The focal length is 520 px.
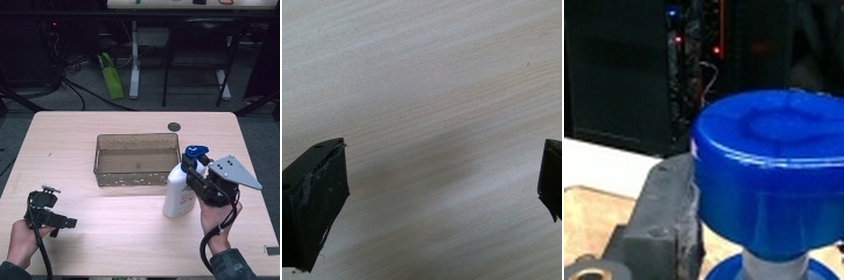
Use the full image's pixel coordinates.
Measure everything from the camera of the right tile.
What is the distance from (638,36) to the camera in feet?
5.61

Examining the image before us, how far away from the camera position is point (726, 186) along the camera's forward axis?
0.270ft

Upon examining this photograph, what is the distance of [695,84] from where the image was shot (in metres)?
2.13

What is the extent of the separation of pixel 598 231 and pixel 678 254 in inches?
15.85

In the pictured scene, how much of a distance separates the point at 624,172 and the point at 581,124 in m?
1.31

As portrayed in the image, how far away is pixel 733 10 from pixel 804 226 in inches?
82.98

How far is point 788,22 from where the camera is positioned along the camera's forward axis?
6.497ft

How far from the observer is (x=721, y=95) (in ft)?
7.44

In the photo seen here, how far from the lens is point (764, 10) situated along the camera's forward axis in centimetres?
205.7

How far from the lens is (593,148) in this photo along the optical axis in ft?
2.29

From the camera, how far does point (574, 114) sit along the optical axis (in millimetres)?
1893

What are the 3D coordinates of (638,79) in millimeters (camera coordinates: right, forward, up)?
(-219, 1781, 204)

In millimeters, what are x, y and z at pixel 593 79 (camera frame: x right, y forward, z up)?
(-377, 1814, 207)

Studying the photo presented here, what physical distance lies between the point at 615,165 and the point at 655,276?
0.59 m

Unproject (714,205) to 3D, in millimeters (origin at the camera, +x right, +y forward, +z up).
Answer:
(2, 86, -11)

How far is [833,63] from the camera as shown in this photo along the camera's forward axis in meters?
2.09
